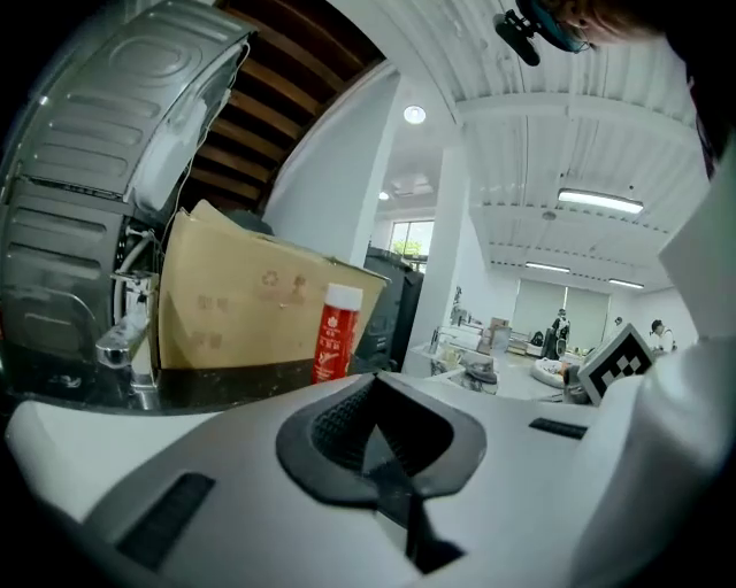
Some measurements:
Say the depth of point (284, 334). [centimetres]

approx. 35.4cm

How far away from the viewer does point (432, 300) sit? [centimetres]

approx. 134.6cm

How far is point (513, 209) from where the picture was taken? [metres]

approx. 2.237m

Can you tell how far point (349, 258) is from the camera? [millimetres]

approx. 746mm

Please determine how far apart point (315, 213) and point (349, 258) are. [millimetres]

approx. 490mm

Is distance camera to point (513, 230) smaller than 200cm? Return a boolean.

false

